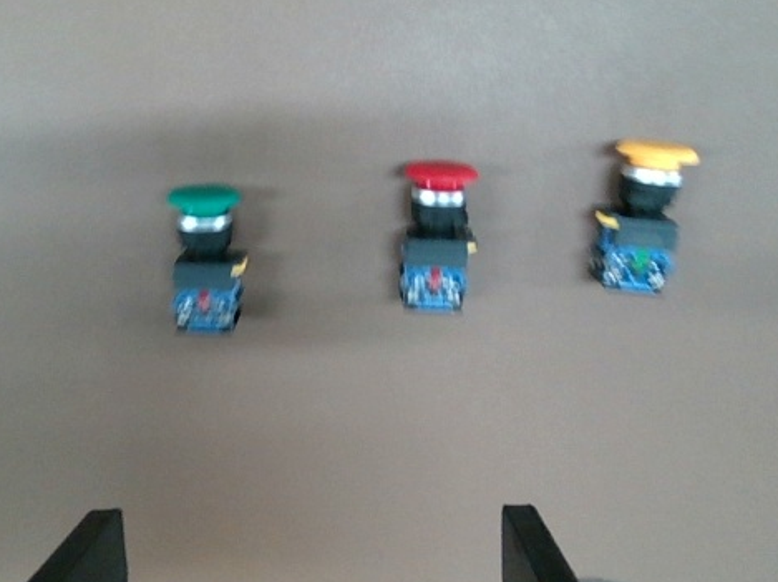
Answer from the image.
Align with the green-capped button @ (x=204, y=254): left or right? Left.
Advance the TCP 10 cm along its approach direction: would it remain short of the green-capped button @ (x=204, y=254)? Yep.
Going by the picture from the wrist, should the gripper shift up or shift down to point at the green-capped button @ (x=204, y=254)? Up.
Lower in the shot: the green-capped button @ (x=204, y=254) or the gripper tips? The gripper tips.
